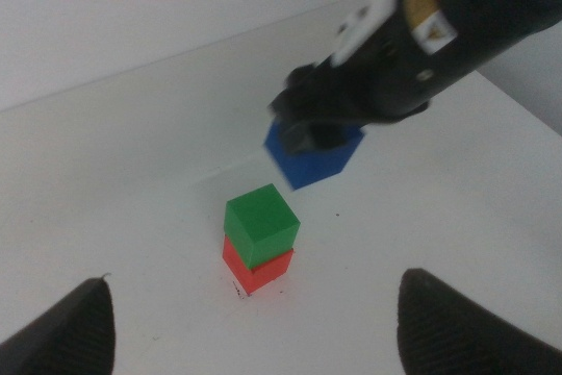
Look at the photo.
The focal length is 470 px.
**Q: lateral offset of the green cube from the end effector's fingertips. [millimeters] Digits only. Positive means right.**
+16

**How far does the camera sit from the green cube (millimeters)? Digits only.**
414

